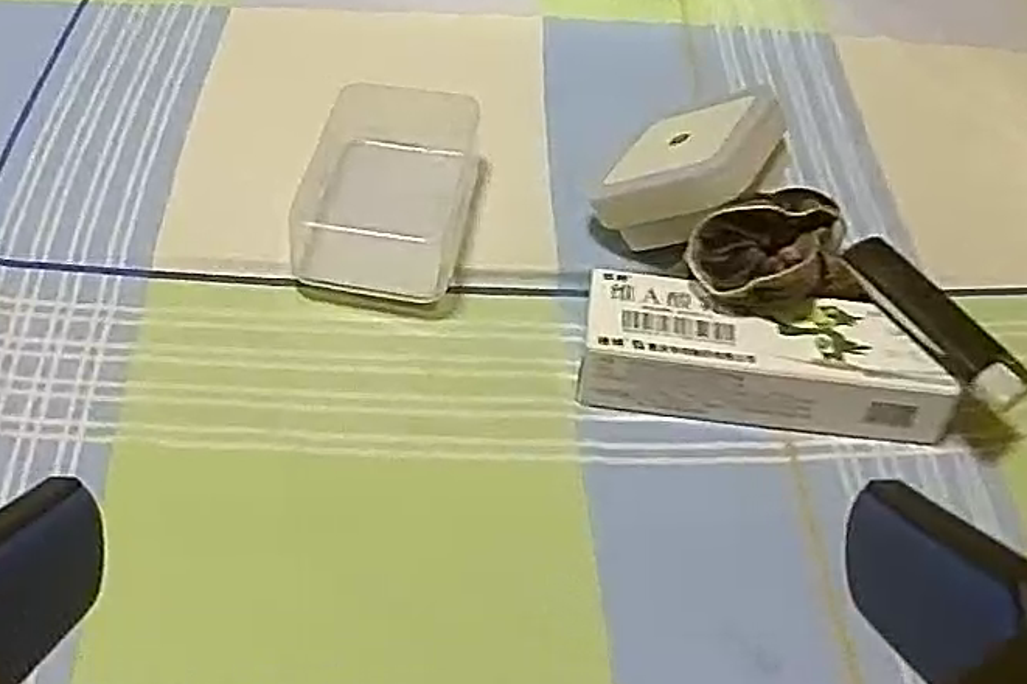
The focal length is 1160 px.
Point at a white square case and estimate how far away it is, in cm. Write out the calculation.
Pixel: (687, 164)
Edges: (603, 229), (780, 105)
Size in pixels = √((780 − 603)² + (229 − 105)²) = 216 px
Actual size ≈ 7.8 cm
Distance from the camera = focal length × actual size ÷ size in pixels = 1160 × 7.8 ÷ 216 = 41.9 cm
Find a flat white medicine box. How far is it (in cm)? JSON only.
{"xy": [765, 373], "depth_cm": 36.0}
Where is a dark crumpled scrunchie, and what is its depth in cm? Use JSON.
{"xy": [760, 241], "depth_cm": 38.1}
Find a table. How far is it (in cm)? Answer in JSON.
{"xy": [351, 591], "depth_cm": 31.6}
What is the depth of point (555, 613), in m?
0.315
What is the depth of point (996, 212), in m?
0.467
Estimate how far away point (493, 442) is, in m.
0.361
